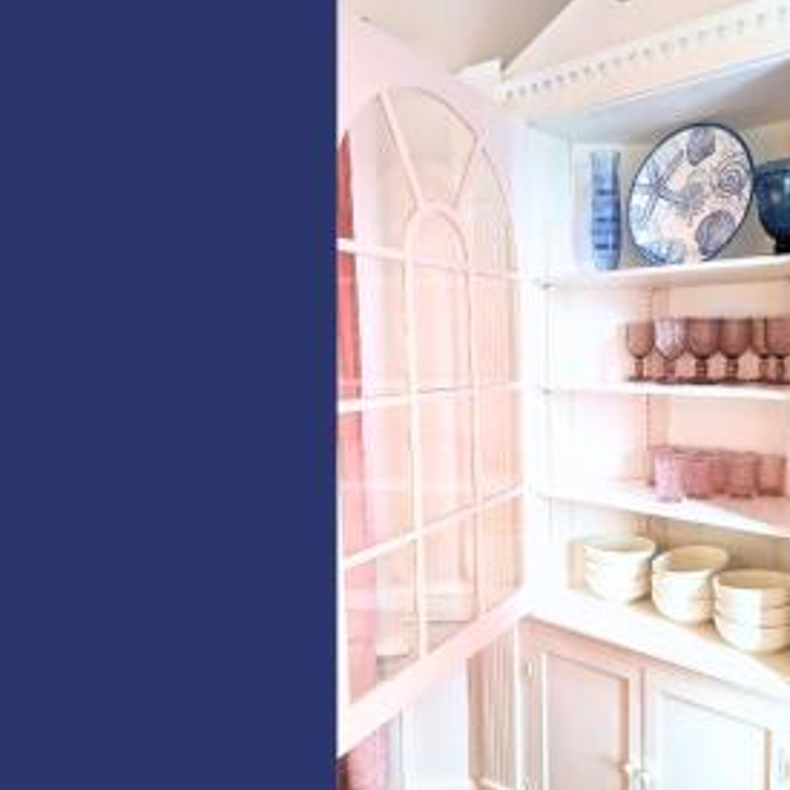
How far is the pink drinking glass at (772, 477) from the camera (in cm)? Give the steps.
Endpoints: (772, 453), (772, 496)
Actual size ≈ 9.9 cm
Apparent size = 496 − 453 = 43 px
Focal length ≈ 780 px
Depth = focal length × actual size / apparent size = 780 × 9.9 / 43 = 179.6 cm
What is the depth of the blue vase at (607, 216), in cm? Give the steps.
Endpoints: (606, 149), (605, 269)
Actual size ≈ 27.8 cm
Apparent size = √((606 − 605)² + (269 − 149)²) = 120 px
Depth = focal length × actual size / apparent size = 780 × 27.8 / 120 = 180.7 cm
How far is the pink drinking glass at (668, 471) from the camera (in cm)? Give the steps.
Endpoints: (664, 446), (670, 501)
Actual size ≈ 12.3 cm
Apparent size = √((670 − 664)² + (501 − 446)²) = 55 px
Depth = focal length × actual size / apparent size = 780 × 12.3 / 55 = 174.4 cm
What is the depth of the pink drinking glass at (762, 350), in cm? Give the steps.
Endpoints: (758, 317), (763, 383)
Actual size ≈ 14.0 cm
Apparent size = √((763 − 758)² + (383 − 317)²) = 66 px
Depth = focal length × actual size / apparent size = 780 × 14.0 / 66 = 165.5 cm
